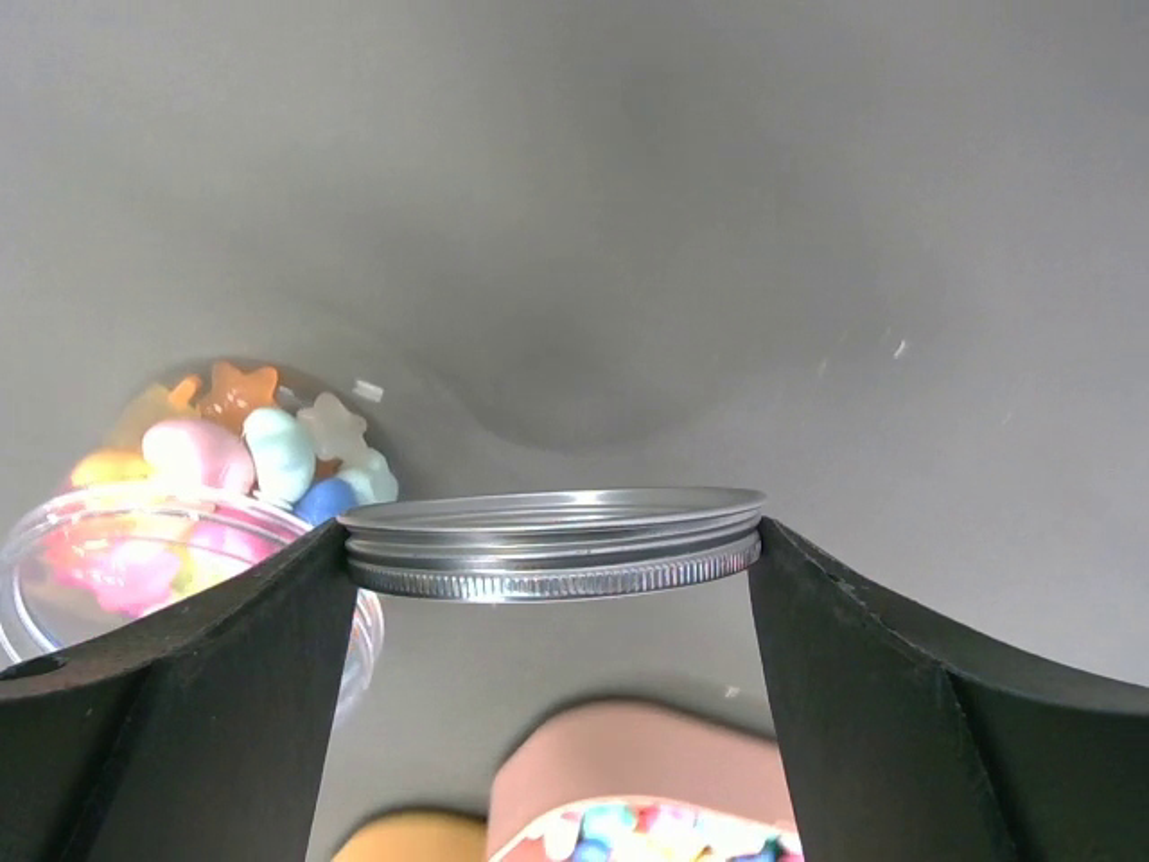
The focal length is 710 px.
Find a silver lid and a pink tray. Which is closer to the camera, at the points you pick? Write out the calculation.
Silver lid: at (553, 545), depth: about 10.7 cm
Pink tray: at (647, 774), depth: about 24.2 cm
Depths: 10.7 < 24.2
Closer: silver lid
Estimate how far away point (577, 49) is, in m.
0.142
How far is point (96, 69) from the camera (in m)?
0.140
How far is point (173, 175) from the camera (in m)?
0.153
